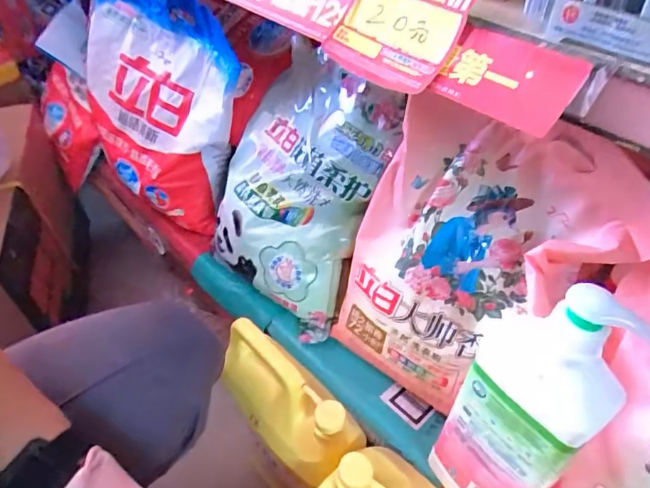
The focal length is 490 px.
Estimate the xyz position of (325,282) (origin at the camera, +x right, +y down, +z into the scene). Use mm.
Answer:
(0, 45, 573)

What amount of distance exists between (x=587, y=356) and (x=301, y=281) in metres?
0.320

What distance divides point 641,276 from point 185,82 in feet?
1.950

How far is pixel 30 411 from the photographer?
12.76 inches

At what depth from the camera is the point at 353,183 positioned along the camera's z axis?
1.750ft

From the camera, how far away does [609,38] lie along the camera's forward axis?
0.824 ft

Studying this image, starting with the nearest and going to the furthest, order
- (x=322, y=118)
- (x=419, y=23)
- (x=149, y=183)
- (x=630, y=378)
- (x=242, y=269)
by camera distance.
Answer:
(x=419, y=23) < (x=630, y=378) < (x=322, y=118) < (x=242, y=269) < (x=149, y=183)

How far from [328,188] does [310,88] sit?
0.527 ft

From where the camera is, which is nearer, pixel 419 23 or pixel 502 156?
pixel 419 23

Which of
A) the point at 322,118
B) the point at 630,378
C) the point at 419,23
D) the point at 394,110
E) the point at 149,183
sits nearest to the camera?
the point at 419,23

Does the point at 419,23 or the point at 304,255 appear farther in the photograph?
the point at 304,255

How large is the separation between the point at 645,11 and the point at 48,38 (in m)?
0.795

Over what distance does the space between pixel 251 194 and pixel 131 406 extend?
27.9 cm

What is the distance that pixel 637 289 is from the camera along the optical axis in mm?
412

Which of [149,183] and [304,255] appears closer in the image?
[304,255]

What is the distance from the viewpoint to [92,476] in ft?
1.033

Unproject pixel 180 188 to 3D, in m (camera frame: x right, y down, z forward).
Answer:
(-0.209, -0.081, 0.706)

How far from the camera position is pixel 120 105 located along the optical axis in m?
0.735

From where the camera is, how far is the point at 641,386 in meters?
0.413

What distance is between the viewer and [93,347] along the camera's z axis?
1.416ft

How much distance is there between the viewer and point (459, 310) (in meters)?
0.469

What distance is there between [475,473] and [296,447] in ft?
0.554

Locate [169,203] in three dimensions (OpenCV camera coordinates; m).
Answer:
(-0.227, -0.060, 0.715)
